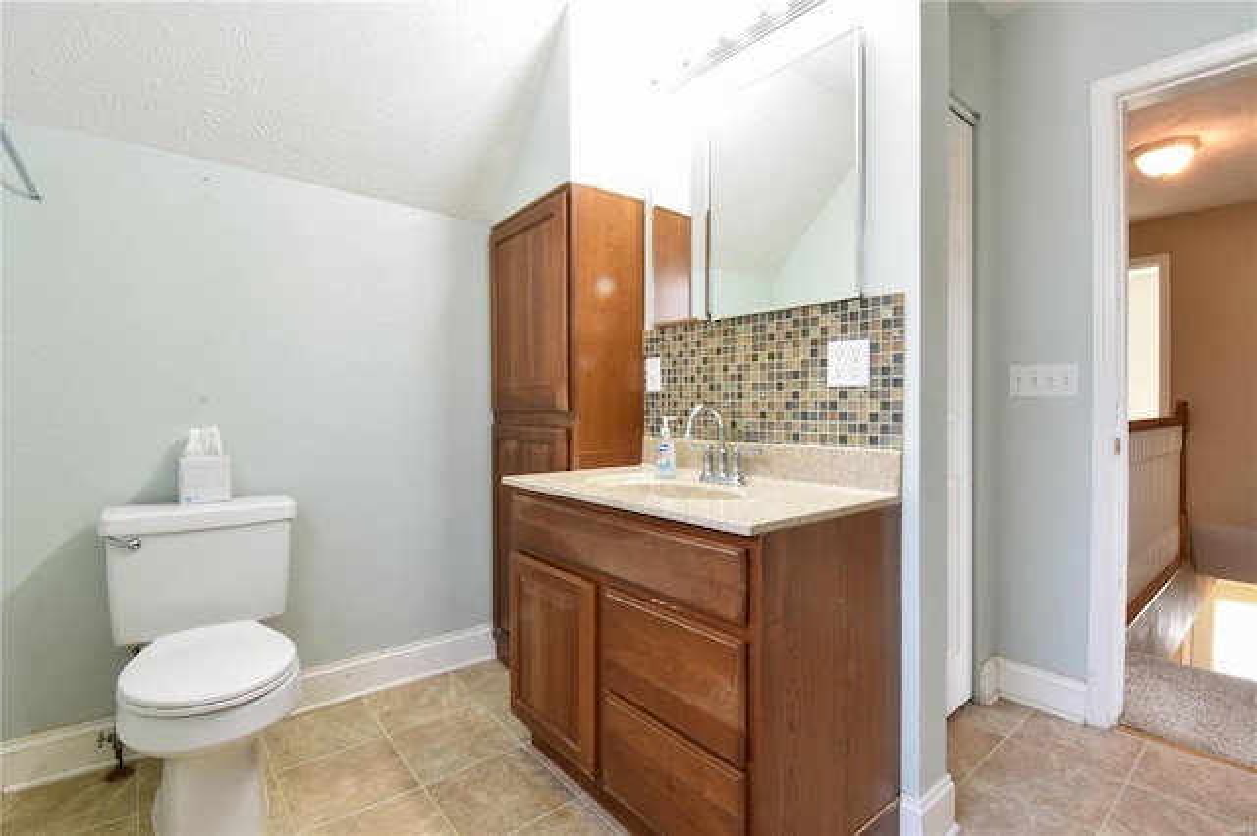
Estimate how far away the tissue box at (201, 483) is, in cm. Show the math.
Edge pixels: (177, 480), (232, 480)
Physical size ≈ 16.8 cm
Apparent size = 232 − 177 = 55 px
Focal length ≈ 570 px
Depth = focal length × physical size ÷ apparent size = 570 × 16.8 ÷ 55 = 174.1 cm
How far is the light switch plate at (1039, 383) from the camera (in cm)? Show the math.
Edge pixels: (1008, 381), (1079, 380)
Physical size ≈ 24.6 cm
Apparent size = √((1079 − 1008)² + (381 − 380)²) = 71 px
Depth = focal length × physical size ÷ apparent size = 570 × 24.6 ÷ 71 = 197.5 cm
